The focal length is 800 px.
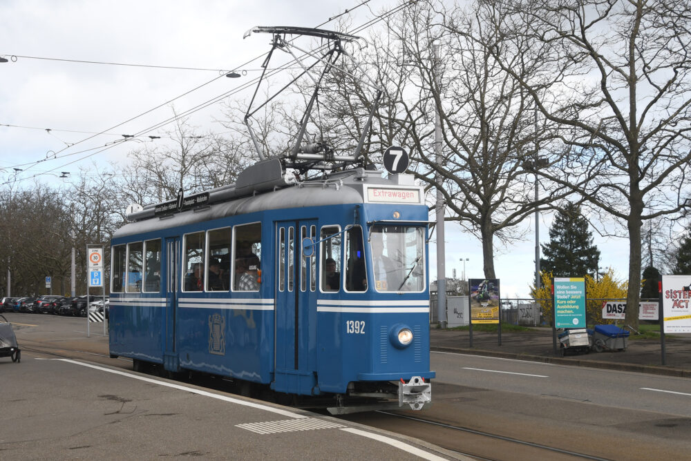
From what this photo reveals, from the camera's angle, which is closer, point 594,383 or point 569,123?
point 594,383

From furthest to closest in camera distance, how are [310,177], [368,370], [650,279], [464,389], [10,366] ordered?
[650,279] → [10,366] → [464,389] → [310,177] → [368,370]

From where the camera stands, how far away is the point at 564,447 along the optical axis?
881cm

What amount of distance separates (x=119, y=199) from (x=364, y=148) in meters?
30.8

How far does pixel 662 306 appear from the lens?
62.2ft

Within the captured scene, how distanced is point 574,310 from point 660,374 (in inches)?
145

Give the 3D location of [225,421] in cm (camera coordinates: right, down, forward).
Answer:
(-131, 209, 877)

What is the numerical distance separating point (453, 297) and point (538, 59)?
12526mm

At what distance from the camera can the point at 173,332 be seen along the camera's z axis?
13922mm

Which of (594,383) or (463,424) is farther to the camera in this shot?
(594,383)

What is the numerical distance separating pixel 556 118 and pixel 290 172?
1559cm

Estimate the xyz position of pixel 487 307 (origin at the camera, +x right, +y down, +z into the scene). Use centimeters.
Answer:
(433, 235, 2436)

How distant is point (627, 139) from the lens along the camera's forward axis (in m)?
24.6

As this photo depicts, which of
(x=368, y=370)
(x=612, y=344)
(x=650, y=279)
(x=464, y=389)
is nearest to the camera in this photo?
(x=368, y=370)

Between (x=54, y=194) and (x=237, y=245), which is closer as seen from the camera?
(x=237, y=245)

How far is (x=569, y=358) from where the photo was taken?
20.3 m

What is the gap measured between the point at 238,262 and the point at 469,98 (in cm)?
1813

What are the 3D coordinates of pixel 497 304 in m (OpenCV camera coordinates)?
(4.67, 2.28, 24.50)

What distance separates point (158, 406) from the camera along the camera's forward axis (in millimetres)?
10062

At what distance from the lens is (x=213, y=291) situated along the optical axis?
1235cm

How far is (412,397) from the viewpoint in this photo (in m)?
9.73

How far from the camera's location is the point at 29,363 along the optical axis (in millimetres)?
17594

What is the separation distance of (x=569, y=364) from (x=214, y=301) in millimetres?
11061
